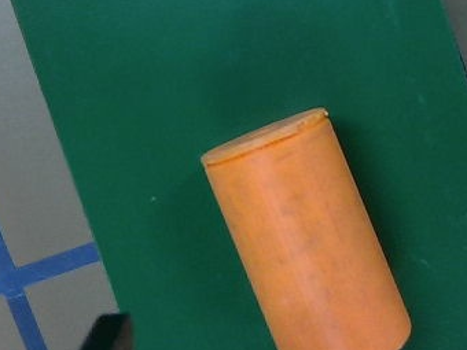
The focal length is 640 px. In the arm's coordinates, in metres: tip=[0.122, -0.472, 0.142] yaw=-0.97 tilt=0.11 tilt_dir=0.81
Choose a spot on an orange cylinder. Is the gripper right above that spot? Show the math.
Orange cylinder: pixel (287, 194)
Going straight down, the gripper lands at: (317, 280)
Error right in the picture ≈ -0.009 m
Error up in the picture ≈ 0.028 m
Picture right, in the arm's axes = (cos(yaw), sin(yaw)) = (cos(-0.97), sin(-0.97)) = (0.565, -0.825)
Picture up, in the arm's axes = (-sin(yaw), cos(yaw)) = (0.825, 0.565)
Move = error right × picture right + error up × picture up = -0.009 × (0.565, -0.825) + 0.028 × (0.825, 0.565) = (0.018, 0.023) m
Target = tip + move = (0.122, -0.472) + (0.018, 0.023) = (0.140, -0.449) m
Distance to move = √(0.018² + 0.023²) = 0.029 m
Lined up (within 0.02 m)? 0.029 ≥ 0.02, so no
